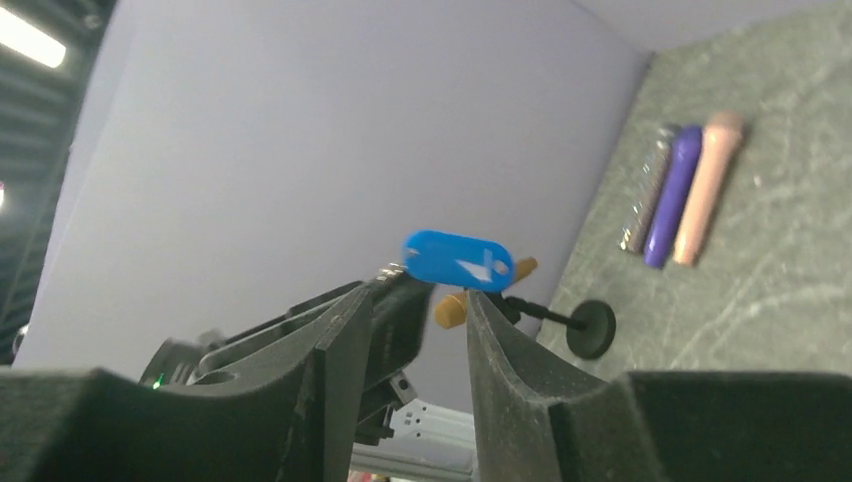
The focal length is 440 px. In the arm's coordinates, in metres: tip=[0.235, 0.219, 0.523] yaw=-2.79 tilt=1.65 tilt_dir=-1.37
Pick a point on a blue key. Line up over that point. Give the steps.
Blue key: pixel (456, 261)
Spot straight below the gripper: right of the picture
Offset right in the picture ≈ -0.001 m
Offset up in the picture ≈ 0.025 m
Picture right, in the arm's axes = (cos(yaw), sin(yaw)) = (cos(-2.79), sin(-2.79)) = (-0.939, -0.344)
Picture up, in the arm's axes = (-sin(yaw), cos(yaw)) = (0.344, -0.939)
Move = offset right × picture right + offset up × picture up = -0.001 × (-0.939, -0.344) + 0.025 × (0.344, -0.939) = (0.010, -0.023) m
New position = tip + move = (0.235, 0.219) + (0.010, -0.023) = (0.245, 0.196) m
Length of the move = √(0.010² + (-0.023)²) = 0.025 m
Already lined up (within 0.02 m)? 0.025 ≥ 0.02, so no
